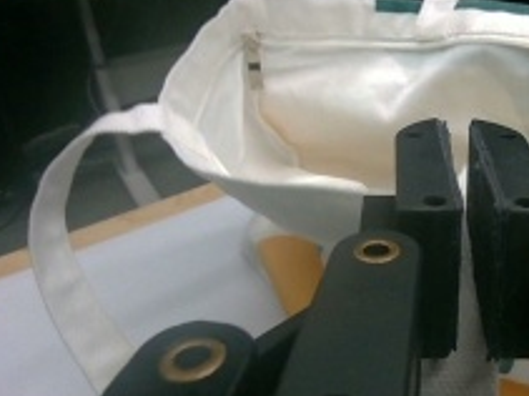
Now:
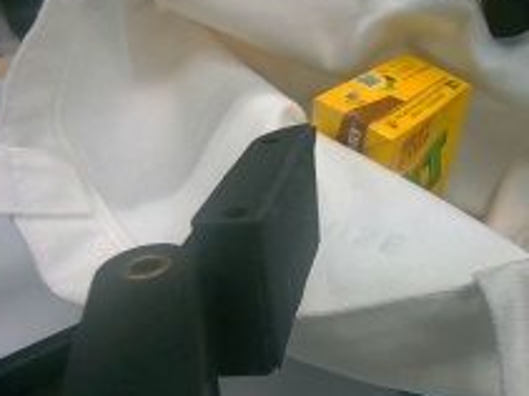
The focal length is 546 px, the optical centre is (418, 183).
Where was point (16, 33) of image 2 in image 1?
[139, 166]
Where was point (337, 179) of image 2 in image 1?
hidden
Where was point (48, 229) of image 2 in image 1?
hidden
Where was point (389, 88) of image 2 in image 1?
hidden
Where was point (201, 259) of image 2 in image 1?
on the gripper
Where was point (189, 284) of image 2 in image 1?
on the gripper
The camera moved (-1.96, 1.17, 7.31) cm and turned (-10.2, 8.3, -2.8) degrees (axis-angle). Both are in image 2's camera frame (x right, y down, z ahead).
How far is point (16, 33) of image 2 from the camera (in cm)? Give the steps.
In image 1: (139, 166)
Lens distortion: too large to triangulate
Depth by eye ≈ 156.9 cm
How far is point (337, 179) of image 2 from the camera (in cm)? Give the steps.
In image 1: hidden, so can't triangulate
Depth by eye ≈ 20.1 cm
